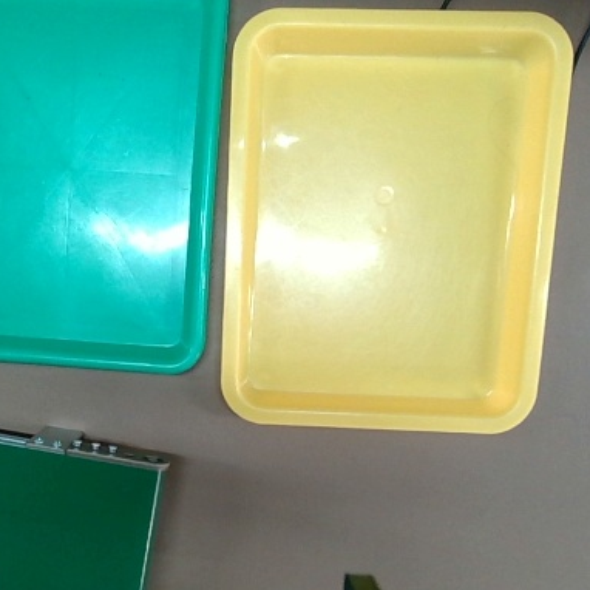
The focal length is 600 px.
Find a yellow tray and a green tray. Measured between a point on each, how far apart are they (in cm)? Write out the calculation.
Yellow tray: at (399, 138), depth ≈ 50.0 cm
Green tray: at (70, 110), depth ≈ 50.8 cm
Offset in the image plane ≈ 28.0 cm
Depth offset = 50.8 − 50.0 = 0.8 cm
Distance = √(offset in the image plane² + depth offset²) = √(28.0² + 0.8²) = 28.0 cm
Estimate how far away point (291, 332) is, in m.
0.525
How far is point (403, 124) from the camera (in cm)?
49.9
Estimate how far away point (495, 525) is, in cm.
54.0
